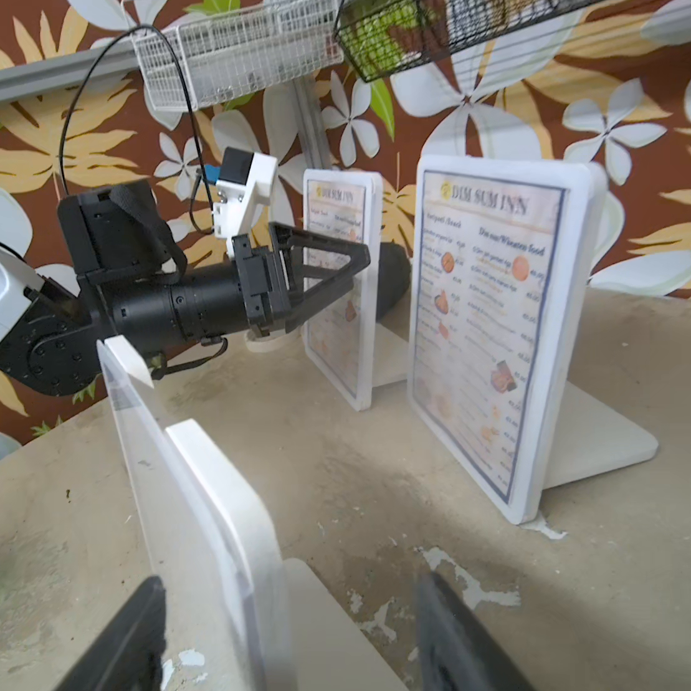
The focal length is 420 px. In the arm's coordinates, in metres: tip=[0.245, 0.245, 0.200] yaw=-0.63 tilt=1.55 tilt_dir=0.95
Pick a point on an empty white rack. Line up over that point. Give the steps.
Empty white rack: pixel (211, 504)
Where the gripper would land: (291, 598)
Gap right in the image ≈ -0.013 m
Gap up in the image ≈ 0.010 m
Image right, in the arm's axes = (cos(yaw), sin(yaw)) = (cos(-0.63), sin(-0.63)) = (0.808, -0.589)
Image up, in the arm's axes = (-sin(yaw), cos(yaw)) = (0.589, 0.808)
Move = gap right × image right + gap up × image up = -0.013 × (0.808, -0.589) + 0.010 × (0.589, 0.808) = (-0.005, 0.016) m
New position = tip + move = (0.245, 0.245) + (-0.005, 0.016) = (0.240, 0.261) m
Distance to move = √((-0.005)² + 0.016²) = 0.017 m
Already lined up (within 0.02 m)? 0.017 < 0.02, so yes
